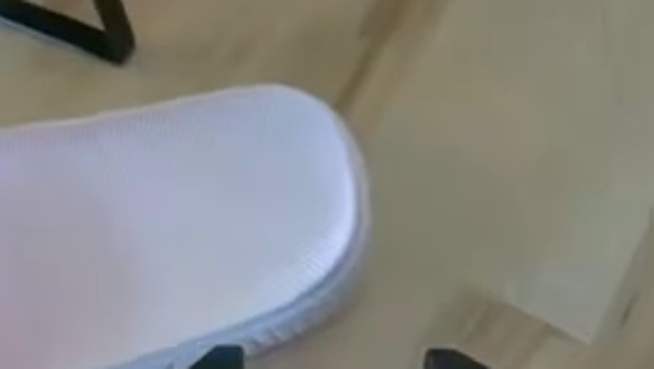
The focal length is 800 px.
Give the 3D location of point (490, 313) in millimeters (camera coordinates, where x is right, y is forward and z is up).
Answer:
(49, 243, -39)

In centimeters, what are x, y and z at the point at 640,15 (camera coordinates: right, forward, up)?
(10.6, 28.4, 5.7)

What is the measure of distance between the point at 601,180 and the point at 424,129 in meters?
0.058

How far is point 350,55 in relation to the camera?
280 mm

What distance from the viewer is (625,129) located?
0.876ft

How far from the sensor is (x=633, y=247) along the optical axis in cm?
25.0

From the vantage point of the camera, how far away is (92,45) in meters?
0.284

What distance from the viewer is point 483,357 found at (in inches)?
9.35

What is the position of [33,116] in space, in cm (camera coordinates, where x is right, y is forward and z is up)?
(-10.3, 27.4, 2.4)

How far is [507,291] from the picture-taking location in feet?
0.805

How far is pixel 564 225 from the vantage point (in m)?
0.254

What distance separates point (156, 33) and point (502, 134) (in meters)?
0.126

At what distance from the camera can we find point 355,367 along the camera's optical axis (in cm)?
23.7

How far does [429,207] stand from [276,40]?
0.081m

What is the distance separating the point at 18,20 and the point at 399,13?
139 millimetres

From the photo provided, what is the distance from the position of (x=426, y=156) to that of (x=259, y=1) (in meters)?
0.084

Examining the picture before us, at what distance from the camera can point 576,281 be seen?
24.6cm
